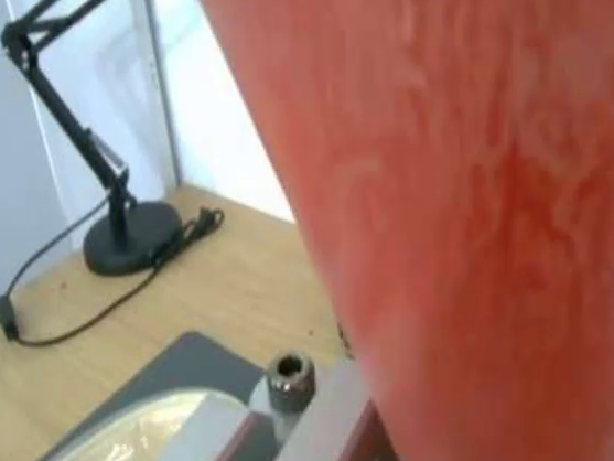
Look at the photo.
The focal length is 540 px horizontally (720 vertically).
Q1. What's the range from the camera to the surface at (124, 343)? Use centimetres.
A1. I'd estimate 75.2 cm.

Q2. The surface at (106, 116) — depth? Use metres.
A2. The camera is 1.120 m from the surface at (106, 116).

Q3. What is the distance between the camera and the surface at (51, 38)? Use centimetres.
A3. Roughly 85.0 cm.

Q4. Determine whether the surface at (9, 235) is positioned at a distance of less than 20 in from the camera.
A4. no

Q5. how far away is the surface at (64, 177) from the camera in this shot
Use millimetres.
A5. Close to 1296 mm.

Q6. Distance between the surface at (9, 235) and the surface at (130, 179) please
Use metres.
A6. Looks like 0.315 m.

